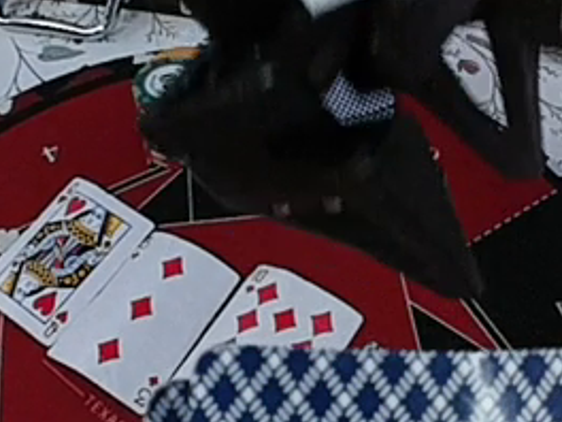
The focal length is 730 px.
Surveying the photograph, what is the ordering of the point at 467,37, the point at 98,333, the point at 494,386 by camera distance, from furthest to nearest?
the point at 467,37, the point at 98,333, the point at 494,386

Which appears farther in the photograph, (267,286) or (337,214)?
(267,286)

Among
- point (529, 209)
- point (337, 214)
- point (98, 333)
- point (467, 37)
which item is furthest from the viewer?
point (467, 37)

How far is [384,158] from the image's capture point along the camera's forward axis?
0.16 metres

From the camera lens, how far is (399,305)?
0.35 meters

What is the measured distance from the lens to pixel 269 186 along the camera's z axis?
183mm

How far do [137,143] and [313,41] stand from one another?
0.28m

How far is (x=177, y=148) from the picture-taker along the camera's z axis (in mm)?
182

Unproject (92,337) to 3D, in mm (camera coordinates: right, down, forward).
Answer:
(-91, 59, 335)

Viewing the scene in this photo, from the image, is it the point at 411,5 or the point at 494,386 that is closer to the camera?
the point at 494,386

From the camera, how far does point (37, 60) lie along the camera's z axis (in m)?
0.47

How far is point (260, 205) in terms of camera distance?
0.20 m

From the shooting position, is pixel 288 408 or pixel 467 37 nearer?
pixel 288 408

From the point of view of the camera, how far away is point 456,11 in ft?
0.52

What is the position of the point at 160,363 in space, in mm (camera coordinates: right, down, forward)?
(-56, 69, 327)

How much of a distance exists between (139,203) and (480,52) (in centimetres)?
24.6

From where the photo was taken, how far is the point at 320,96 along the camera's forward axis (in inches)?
6.07

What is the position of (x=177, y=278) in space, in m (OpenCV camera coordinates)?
(-0.051, 0.032, 0.355)

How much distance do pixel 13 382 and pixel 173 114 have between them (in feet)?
0.68

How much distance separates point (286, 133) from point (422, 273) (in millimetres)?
69

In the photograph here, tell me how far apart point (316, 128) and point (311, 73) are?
0.02 m

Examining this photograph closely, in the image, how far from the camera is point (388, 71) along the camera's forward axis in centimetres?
15.9

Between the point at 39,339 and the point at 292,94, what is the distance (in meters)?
0.23
